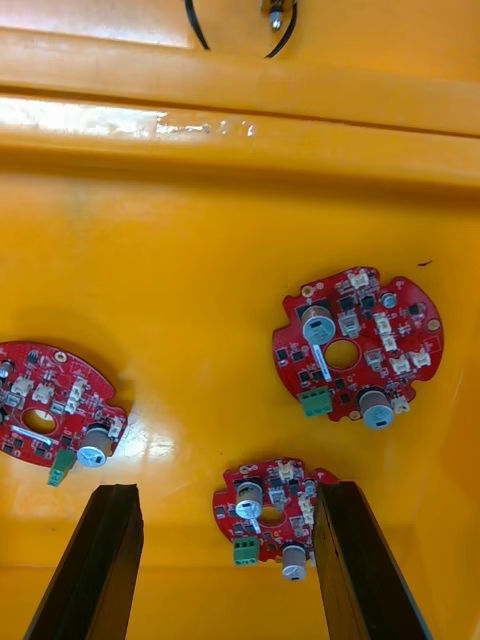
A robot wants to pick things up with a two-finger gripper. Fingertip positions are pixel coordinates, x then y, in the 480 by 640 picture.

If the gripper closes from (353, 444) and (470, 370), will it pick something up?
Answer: No

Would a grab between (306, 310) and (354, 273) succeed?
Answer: No

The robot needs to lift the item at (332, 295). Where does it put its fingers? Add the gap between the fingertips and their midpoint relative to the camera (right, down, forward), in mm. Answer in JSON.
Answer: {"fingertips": [[267, 336], [396, 245]], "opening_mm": 81, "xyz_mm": [53, -9, 207]}

